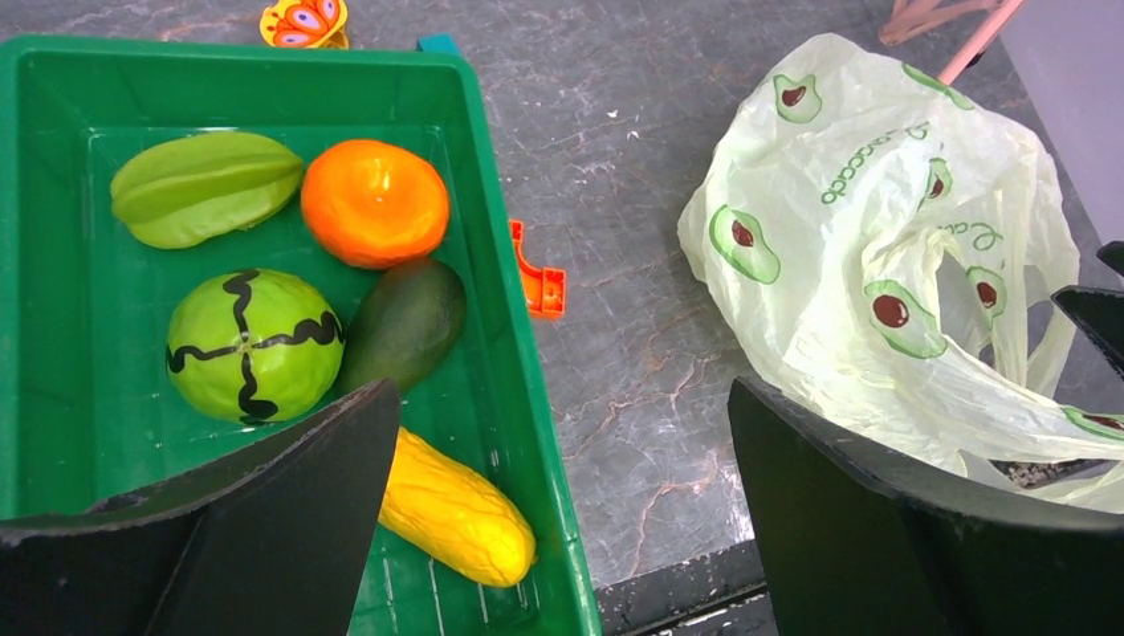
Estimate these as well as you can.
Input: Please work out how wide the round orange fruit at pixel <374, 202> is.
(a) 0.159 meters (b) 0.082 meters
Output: (b)
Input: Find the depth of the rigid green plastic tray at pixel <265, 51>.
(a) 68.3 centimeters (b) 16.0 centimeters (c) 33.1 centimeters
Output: (c)
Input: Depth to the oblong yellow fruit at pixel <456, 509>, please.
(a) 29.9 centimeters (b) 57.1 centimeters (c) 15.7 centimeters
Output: (a)
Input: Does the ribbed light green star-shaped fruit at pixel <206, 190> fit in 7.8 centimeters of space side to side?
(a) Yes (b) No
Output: (a)
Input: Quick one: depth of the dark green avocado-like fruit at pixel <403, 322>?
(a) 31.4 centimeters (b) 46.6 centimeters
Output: (a)
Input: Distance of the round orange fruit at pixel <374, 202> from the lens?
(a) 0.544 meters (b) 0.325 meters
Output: (b)
